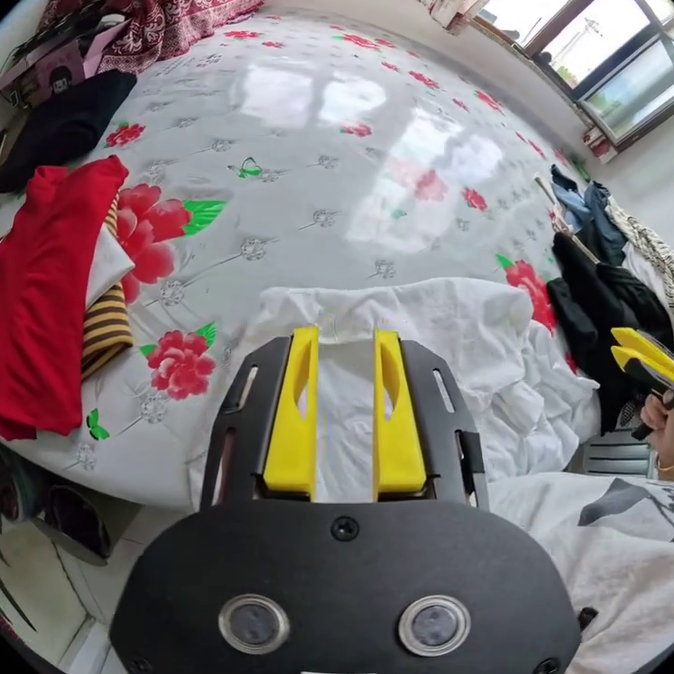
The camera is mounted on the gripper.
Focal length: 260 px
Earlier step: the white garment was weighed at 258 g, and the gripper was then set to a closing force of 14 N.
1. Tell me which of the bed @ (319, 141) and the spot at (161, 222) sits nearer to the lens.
The spot at (161, 222).
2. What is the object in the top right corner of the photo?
It is an open window.
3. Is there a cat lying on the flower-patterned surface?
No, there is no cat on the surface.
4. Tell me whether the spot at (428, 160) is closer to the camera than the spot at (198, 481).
No.
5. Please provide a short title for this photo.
Gripper over clothes on a floral surface
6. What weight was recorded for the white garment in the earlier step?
258 g
